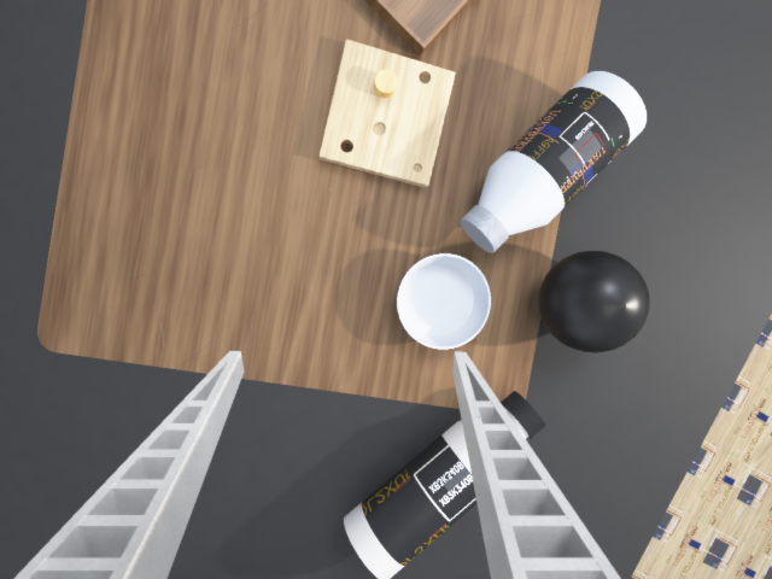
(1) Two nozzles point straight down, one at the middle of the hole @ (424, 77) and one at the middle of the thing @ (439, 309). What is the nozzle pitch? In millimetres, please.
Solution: Roughly 148mm
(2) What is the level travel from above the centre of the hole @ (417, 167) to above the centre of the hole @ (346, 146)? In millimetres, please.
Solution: Roughly 49mm
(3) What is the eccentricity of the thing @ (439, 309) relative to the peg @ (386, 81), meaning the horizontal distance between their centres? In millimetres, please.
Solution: Roughly 146mm
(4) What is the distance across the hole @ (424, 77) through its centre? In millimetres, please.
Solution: Roughly 8mm
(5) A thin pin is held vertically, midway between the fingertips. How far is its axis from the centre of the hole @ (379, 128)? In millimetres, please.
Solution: Roughly 122mm
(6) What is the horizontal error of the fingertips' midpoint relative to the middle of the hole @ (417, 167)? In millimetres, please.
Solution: Roughly 108mm
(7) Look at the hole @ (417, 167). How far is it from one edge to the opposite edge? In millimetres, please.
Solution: Roughly 6mm
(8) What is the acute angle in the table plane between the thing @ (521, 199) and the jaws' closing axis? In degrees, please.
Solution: Roughly 44 deg
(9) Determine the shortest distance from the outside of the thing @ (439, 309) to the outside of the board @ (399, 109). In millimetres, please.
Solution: Roughly 47mm
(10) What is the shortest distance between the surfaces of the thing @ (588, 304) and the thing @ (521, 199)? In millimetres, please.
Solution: Roughly 25mm
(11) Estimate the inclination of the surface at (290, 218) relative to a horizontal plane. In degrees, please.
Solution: Roughly 0 deg
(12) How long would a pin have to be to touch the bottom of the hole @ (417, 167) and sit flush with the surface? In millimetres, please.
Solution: Roughly 3mm
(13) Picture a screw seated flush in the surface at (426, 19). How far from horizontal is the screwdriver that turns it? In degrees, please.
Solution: Roughly 90 deg
